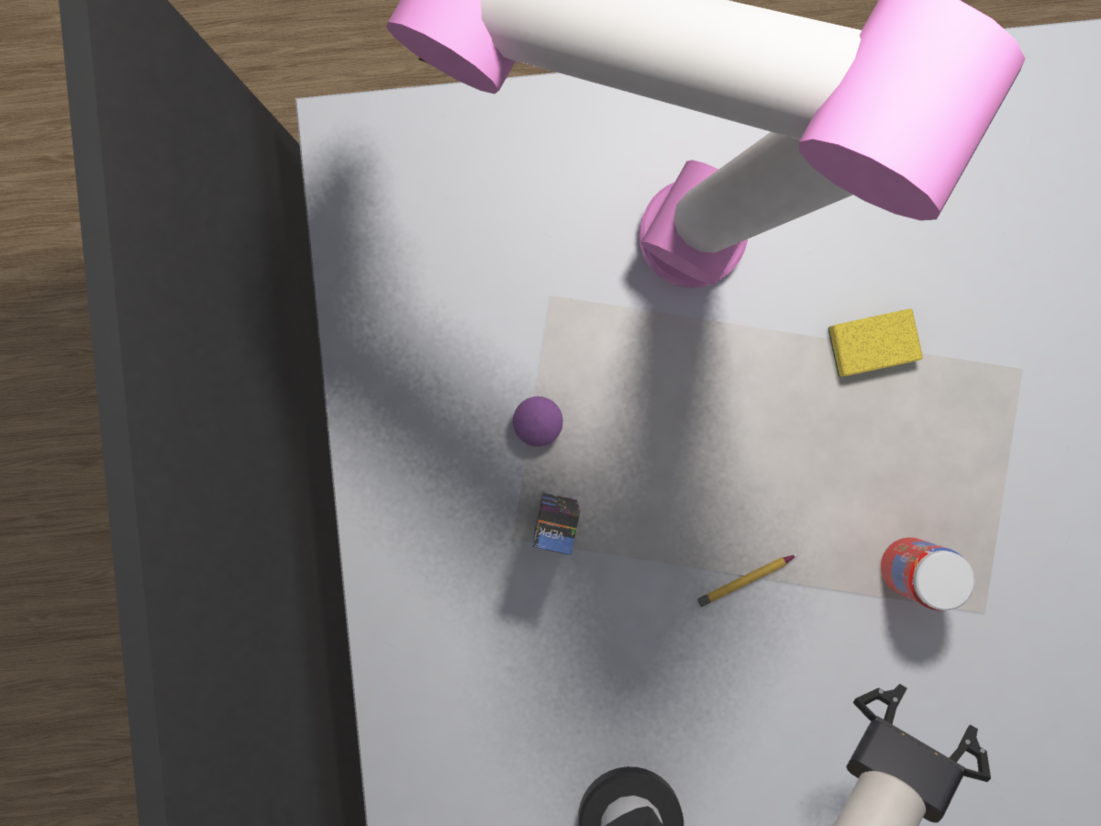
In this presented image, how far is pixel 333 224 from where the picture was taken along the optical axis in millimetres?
1565

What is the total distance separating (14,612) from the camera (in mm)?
2206

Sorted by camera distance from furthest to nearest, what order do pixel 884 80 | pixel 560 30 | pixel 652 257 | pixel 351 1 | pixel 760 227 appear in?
1. pixel 351 1
2. pixel 652 257
3. pixel 760 227
4. pixel 560 30
5. pixel 884 80

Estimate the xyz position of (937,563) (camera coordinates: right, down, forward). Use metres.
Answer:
(0.399, 0.156, 1.413)

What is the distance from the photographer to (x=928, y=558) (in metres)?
1.414

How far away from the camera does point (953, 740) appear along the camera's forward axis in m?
1.563

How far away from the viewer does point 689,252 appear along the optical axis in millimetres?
1420

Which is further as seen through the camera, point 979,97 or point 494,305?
point 494,305

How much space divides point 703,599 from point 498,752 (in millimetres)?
291

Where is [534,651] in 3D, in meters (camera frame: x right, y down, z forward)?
(-0.018, 0.272, 1.563)

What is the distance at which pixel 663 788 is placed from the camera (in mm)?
1528

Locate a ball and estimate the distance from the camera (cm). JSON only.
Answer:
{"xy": [538, 421], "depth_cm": 150.5}

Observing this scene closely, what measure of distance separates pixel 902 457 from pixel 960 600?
0.208 metres

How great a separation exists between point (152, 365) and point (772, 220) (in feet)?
1.657

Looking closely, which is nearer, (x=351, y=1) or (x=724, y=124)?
(x=724, y=124)

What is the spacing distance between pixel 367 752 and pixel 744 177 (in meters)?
0.829

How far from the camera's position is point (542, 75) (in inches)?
61.65

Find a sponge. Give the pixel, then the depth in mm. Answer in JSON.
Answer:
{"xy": [875, 342], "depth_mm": 1528}

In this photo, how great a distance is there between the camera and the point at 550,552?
1564 millimetres
